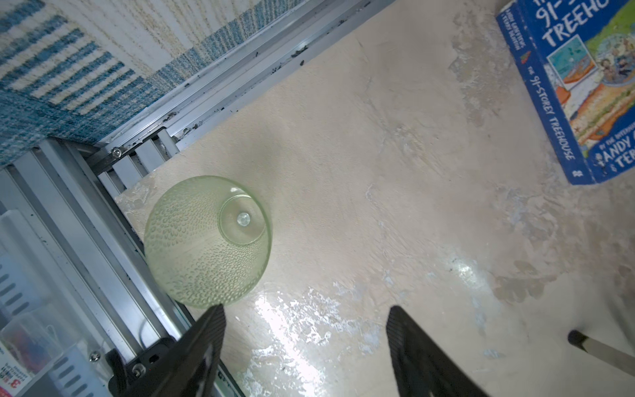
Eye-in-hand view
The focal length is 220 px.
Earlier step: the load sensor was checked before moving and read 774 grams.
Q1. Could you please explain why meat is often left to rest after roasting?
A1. Resting lets the juices settle back through the meat, so it stays moist when carved.

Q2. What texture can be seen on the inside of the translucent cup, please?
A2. Small bumpy dots

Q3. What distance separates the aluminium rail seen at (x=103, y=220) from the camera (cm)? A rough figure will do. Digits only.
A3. 23

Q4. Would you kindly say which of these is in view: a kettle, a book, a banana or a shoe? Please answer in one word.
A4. Book

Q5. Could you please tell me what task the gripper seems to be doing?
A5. Possibly reaching for the green cup

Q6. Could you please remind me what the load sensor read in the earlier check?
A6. The load sensor read 774 grams.

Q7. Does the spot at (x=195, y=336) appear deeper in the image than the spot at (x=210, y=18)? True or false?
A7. False.

